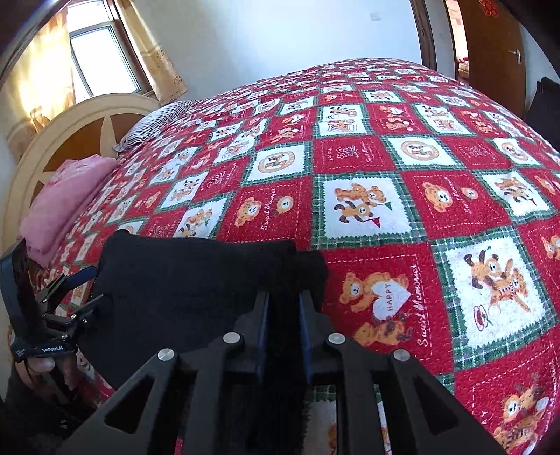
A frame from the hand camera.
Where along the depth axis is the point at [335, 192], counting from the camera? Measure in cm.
19.9cm.

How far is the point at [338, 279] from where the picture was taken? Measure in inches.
Roughly 5.6in from the viewpoint.

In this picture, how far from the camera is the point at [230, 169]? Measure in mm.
Roughly 311mm.

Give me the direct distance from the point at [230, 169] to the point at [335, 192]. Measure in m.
Somewhere around 0.182m.

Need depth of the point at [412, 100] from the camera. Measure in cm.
About 32.3cm from the camera.

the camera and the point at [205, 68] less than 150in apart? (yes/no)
yes

